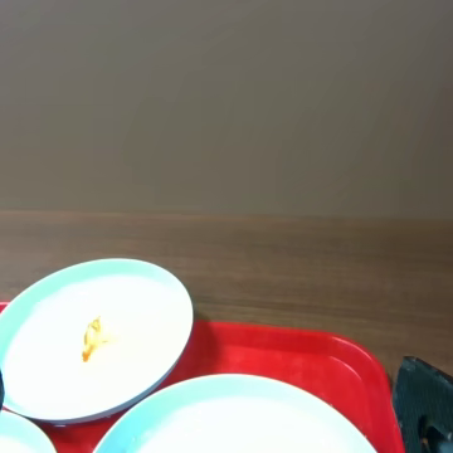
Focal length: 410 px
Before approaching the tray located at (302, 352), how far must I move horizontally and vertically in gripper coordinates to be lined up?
Move the gripper 9.0cm right and 17.6cm down.

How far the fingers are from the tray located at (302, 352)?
28.4cm away.

